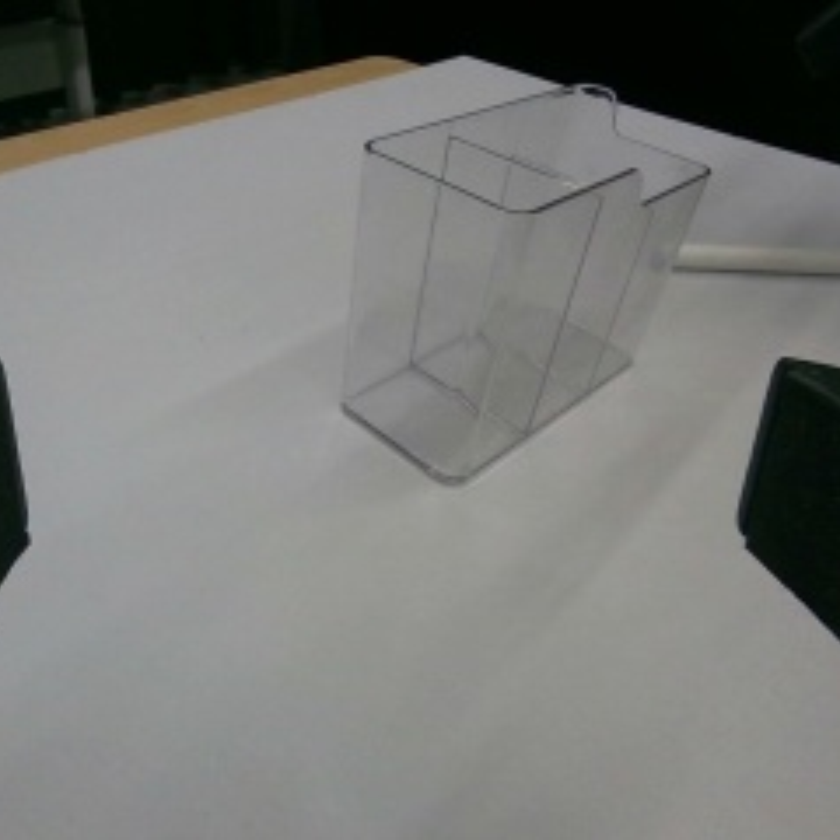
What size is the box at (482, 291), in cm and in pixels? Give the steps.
Real size ≈ 15.9 cm
Opposite edges: (411, 461), (567, 90)
Size in the image = √((567 − 411)² + (461 − 90)²) = 402 px
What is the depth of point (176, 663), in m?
0.203
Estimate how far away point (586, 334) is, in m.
0.270
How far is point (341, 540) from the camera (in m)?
0.241
